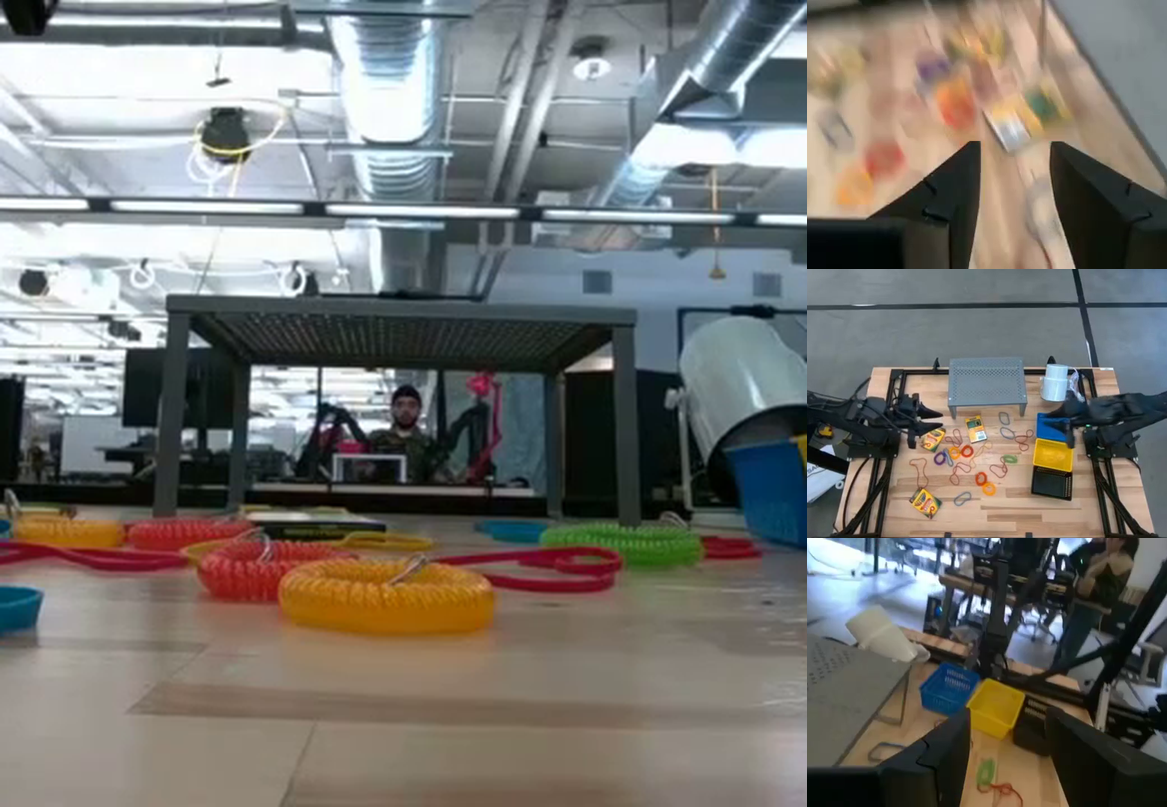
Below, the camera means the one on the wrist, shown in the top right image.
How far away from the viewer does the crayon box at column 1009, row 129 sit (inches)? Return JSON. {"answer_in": 18.1}
